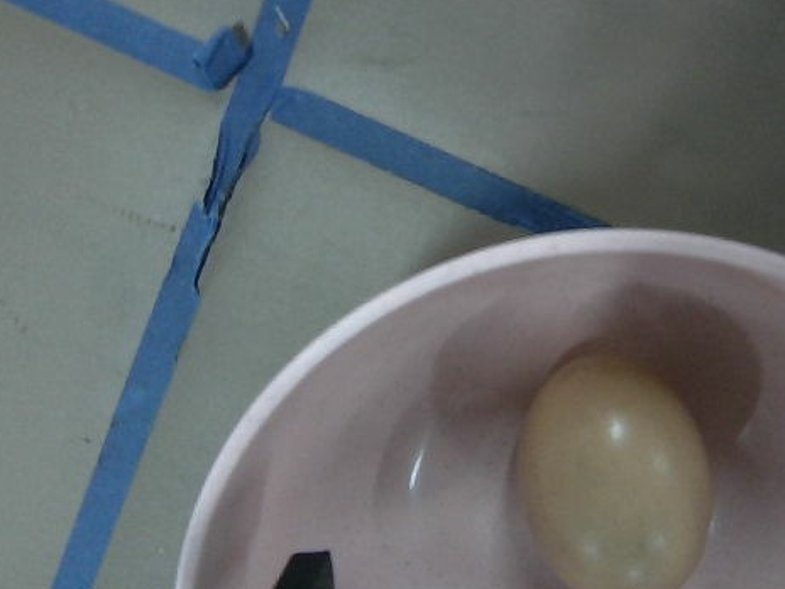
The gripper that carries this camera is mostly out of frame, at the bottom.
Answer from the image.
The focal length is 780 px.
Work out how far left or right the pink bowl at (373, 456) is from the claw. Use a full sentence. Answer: To line the gripper up with the pink bowl at (373, 456), it needs to move 4.3 centimeters to the left.
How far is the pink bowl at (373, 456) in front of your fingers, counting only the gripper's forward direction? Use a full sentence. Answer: The forward offset of the pink bowl at (373, 456) from the gripper's fingertips along the gripper's pointing direction is 2.1 centimeters.
